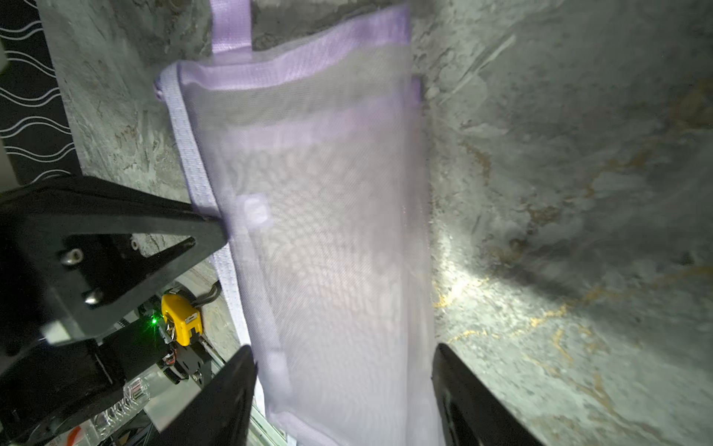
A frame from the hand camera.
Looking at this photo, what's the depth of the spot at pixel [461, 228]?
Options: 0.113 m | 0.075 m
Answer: 0.113 m
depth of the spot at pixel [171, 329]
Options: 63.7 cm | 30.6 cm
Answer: 30.6 cm
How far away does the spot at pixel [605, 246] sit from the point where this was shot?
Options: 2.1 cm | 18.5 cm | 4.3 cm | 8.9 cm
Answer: 8.9 cm
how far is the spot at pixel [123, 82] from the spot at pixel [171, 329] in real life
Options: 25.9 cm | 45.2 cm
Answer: 25.9 cm
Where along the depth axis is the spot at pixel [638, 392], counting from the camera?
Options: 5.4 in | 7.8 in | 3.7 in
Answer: 3.7 in
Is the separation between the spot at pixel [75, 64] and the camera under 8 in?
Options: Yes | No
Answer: No
